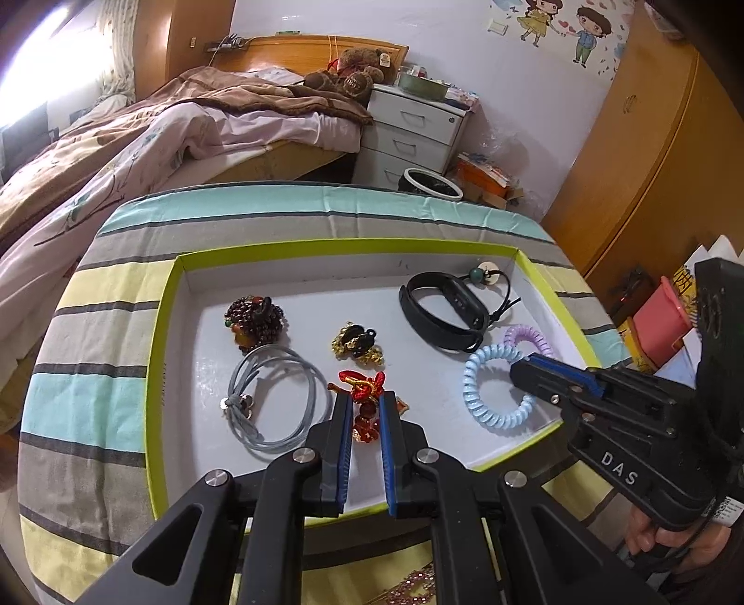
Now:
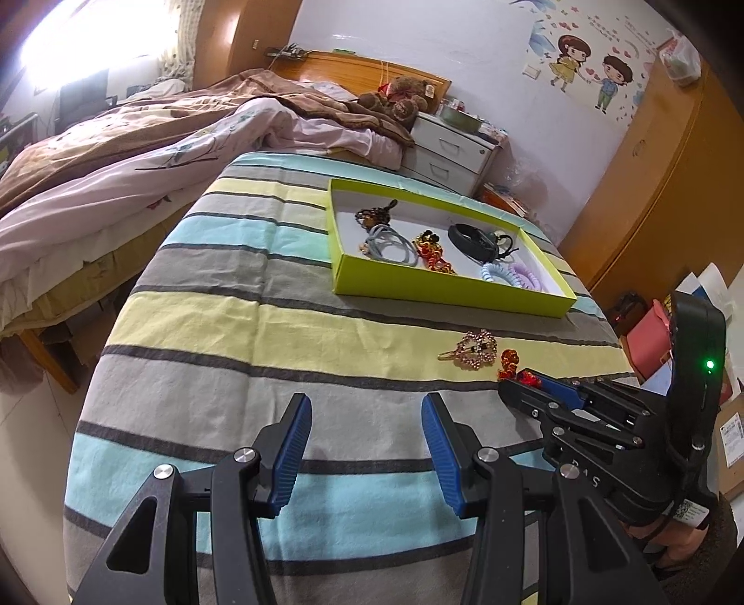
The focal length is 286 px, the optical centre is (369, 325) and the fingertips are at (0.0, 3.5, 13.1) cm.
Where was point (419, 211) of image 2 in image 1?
[349, 264]
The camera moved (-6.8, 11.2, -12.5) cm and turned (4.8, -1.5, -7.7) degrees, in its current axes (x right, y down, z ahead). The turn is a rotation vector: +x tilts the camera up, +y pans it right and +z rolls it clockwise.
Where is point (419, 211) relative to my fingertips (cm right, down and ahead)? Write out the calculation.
Match in image 1: (349, 264)
Lens distortion: too large to triangulate
Depth by eye ~ 32.3 cm
Right of the camera ~ 6.1 cm
Down from the camera ~ -13.8 cm
From the fingertips = (right, down, depth) - fingertips = (6.1, -13.8, 32.3) - (0.0, 3.5, 13.1) = (6.1, -17.3, 19.2) cm
Would the fingertips close on that exact spot? no
